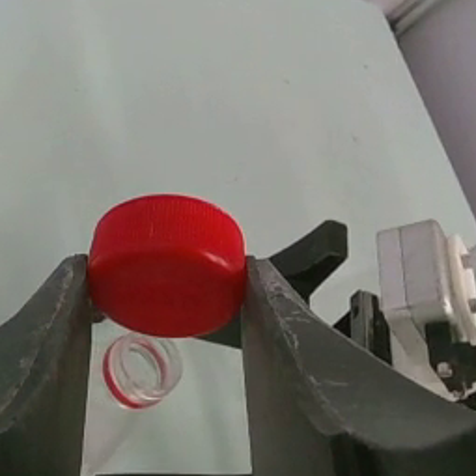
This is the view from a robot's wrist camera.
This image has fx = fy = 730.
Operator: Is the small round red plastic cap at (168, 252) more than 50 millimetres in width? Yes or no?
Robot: no
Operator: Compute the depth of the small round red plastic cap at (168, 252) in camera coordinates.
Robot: approximately 13.4 centimetres
